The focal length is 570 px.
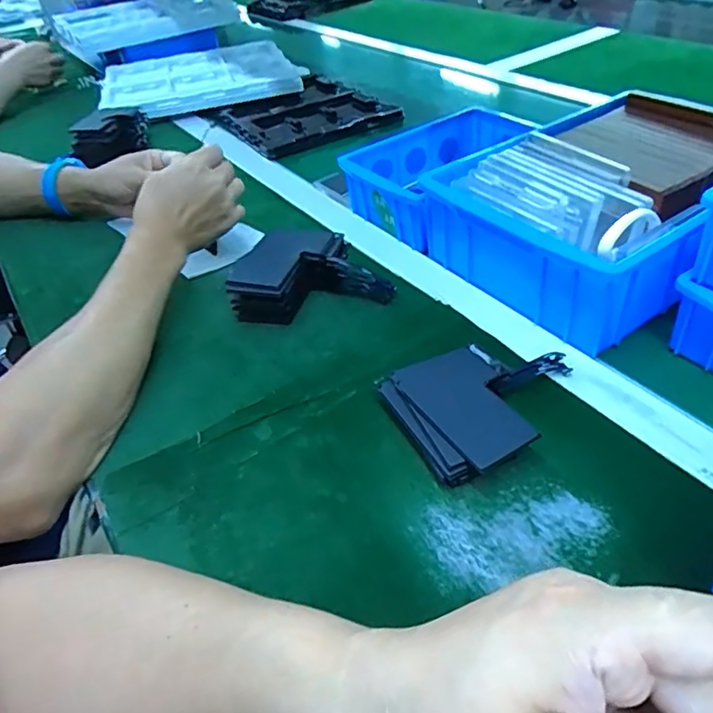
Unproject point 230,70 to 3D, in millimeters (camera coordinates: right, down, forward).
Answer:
(-222, -507, 1006)

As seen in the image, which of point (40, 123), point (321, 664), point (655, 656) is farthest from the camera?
point (40, 123)

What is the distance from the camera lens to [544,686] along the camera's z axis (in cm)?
14.3

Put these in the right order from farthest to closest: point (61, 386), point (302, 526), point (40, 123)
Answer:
point (40, 123), point (61, 386), point (302, 526)

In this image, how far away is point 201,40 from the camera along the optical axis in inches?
47.29

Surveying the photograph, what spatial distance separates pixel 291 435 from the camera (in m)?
0.390

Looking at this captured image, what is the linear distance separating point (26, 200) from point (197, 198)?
313 millimetres

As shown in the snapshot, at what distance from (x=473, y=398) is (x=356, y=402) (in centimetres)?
8.4

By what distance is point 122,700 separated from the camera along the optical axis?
20.7 centimetres

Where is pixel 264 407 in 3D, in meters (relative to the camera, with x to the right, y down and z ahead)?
(-0.066, 0.037, 0.411)

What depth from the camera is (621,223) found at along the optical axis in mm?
406

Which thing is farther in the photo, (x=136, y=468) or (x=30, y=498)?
(x=136, y=468)

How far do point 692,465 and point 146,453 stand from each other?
347 mm

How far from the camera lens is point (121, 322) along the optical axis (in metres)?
0.404

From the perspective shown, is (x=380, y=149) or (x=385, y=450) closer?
(x=385, y=450)

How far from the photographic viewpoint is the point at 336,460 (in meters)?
0.370

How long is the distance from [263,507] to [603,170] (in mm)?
377

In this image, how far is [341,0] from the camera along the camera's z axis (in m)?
1.563

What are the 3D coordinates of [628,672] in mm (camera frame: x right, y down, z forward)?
(68, 79, 143)

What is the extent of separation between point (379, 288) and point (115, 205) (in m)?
0.338

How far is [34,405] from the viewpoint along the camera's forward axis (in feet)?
1.184

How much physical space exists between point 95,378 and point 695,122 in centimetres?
61.9

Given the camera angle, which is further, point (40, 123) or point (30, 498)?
point (40, 123)
